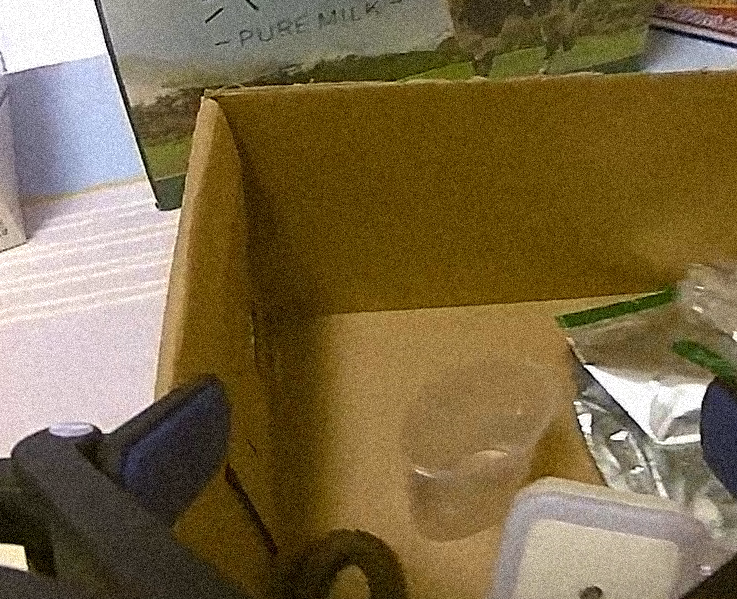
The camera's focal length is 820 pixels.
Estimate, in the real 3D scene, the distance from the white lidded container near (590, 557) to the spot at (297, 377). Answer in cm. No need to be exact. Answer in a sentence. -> From the white lidded container near (590, 557) to the spot at (297, 377) it is 14 cm.
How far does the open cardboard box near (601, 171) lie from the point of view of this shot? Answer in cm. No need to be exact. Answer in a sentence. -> The range from the camera to the open cardboard box near (601, 171) is 28 cm.
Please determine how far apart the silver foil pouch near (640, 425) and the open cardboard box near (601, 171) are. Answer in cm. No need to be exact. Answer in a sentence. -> The vector from the silver foil pouch near (640, 425) to the open cardboard box near (601, 171) has a length of 9 cm.
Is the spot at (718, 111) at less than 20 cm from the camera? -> no
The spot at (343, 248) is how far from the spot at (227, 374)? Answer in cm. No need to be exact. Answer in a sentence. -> The distance separating the spot at (227, 374) and the spot at (343, 248) is roughly 9 cm.
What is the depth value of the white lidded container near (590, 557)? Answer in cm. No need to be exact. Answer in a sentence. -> Relative to the camera, the white lidded container near (590, 557) sits at a depth of 24 cm.
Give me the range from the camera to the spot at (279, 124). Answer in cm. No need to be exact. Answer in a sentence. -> Judging by eye, the spot at (279, 124) is 26 cm from the camera.
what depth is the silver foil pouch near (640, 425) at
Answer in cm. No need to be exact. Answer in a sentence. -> The silver foil pouch near (640, 425) has a depth from the camera of 27 cm.
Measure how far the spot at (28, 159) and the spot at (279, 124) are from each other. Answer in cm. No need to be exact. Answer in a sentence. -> The estimated distance from the spot at (279, 124) to the spot at (28, 159) is 22 cm.
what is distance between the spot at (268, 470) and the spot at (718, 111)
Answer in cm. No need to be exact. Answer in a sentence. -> The direct distance between the spot at (268, 470) and the spot at (718, 111) works out to 20 cm.
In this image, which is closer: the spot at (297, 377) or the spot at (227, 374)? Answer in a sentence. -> Of the two, the spot at (297, 377) and the spot at (227, 374), the one nearest the camera is the spot at (227, 374).
